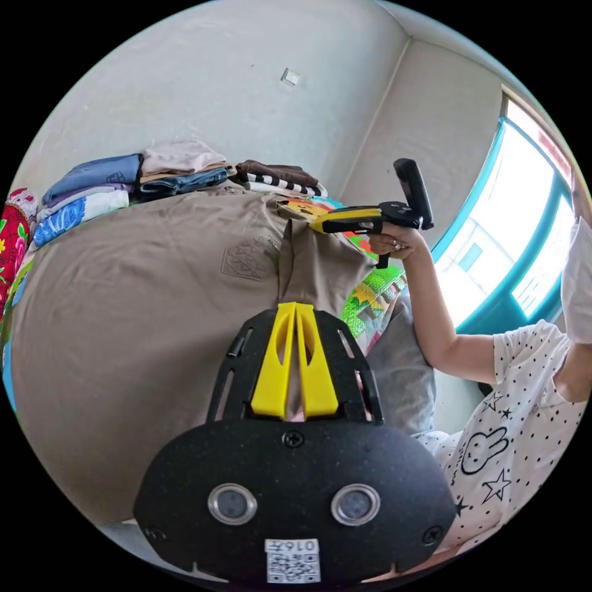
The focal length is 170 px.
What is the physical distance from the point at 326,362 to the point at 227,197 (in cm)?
61.3

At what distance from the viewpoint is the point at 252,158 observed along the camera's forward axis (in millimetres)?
891

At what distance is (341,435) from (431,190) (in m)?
1.97

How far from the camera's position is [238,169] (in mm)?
644

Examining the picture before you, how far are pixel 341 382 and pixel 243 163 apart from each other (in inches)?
38.44

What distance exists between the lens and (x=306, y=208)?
68.1 cm

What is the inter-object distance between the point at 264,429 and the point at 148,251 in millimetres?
388

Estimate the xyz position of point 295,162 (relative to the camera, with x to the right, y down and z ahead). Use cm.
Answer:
(-3.0, -109.9, 111.6)

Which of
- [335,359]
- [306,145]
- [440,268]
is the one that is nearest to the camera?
[335,359]

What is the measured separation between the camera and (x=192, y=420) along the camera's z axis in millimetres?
136

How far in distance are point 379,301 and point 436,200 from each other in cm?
164.5

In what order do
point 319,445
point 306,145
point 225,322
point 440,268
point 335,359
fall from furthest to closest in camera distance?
point 440,268, point 306,145, point 225,322, point 335,359, point 319,445

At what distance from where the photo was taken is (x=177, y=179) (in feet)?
1.35

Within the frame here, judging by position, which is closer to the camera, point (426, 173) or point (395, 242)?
point (395, 242)

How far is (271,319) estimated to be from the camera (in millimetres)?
104

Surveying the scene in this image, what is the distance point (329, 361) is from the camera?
79mm

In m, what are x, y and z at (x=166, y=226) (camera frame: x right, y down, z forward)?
(-0.332, -0.189, 0.334)

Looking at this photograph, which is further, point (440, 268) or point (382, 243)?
point (440, 268)

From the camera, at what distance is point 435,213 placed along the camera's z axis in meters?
1.21

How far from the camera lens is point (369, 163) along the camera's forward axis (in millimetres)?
1387

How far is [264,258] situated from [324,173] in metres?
1.57

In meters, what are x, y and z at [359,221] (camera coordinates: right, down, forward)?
(0.084, -0.112, 0.220)

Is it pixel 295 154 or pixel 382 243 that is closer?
pixel 382 243
